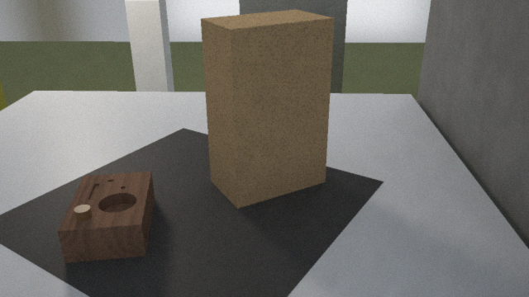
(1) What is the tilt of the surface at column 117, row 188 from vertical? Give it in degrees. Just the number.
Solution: 88
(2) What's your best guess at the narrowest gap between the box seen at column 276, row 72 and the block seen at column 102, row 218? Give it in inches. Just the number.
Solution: 3.4
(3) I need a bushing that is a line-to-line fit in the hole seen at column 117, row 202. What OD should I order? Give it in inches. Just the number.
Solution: 1.7
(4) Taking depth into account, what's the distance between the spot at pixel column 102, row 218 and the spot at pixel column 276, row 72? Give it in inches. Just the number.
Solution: 10.4
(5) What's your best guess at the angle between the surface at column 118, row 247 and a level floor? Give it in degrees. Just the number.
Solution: 90
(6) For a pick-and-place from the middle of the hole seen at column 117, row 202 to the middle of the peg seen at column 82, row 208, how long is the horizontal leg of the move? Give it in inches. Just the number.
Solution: 1.7
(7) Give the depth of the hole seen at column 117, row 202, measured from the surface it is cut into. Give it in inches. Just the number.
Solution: 0.6
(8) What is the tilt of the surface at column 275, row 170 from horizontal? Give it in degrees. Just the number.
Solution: 90
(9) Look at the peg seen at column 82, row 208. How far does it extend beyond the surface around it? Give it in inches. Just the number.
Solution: 0.5
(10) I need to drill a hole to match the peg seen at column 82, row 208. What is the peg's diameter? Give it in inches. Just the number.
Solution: 0.7
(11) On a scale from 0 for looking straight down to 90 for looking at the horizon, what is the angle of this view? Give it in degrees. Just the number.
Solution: 65
